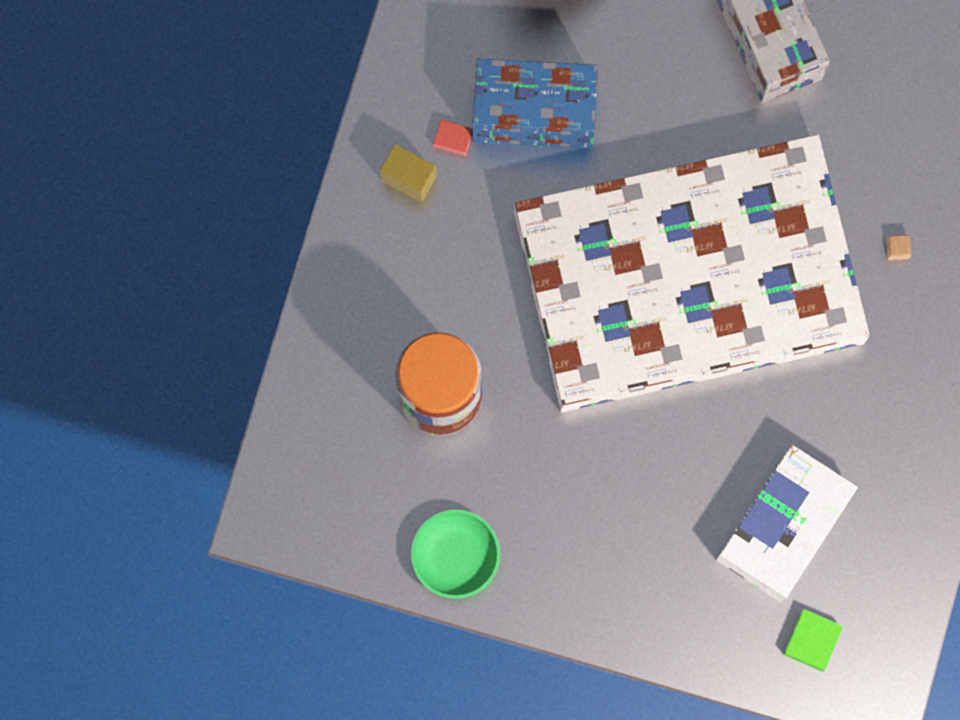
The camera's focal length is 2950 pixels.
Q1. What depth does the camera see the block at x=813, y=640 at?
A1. Estimated at 2.91 metres.

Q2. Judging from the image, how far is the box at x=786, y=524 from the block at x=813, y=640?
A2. Around 0.12 metres.

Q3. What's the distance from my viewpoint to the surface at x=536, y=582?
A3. Roughly 2.95 metres from the viewpoint.

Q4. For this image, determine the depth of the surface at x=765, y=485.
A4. It's 2.92 metres away.

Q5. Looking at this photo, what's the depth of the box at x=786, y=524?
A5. The camera is 2.90 metres from the box at x=786, y=524.

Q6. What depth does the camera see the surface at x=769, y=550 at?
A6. Around 2.89 metres.

